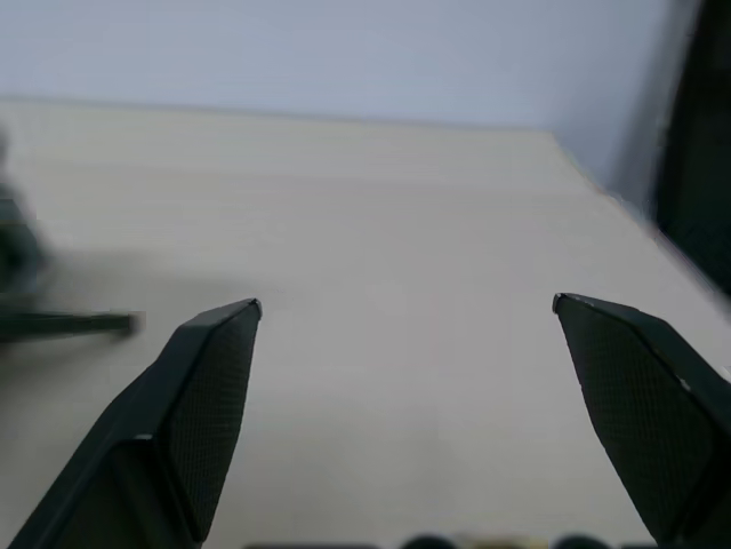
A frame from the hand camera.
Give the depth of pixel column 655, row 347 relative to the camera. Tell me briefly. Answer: Estimated at 0.071 m.
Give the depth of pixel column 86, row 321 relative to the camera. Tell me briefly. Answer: Estimated at 0.239 m.
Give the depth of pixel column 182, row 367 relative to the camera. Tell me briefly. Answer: Estimated at 0.068 m.
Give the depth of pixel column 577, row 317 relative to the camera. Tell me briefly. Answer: Estimated at 0.094 m.
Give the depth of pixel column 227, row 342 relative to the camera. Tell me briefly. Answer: Estimated at 0.082 m.
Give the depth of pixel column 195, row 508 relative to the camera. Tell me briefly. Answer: Estimated at 0.067 m.
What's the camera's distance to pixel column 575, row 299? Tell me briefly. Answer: The camera is 0.096 m from pixel column 575, row 299.
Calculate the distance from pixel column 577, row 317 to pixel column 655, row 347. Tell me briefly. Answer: About 0.024 m.
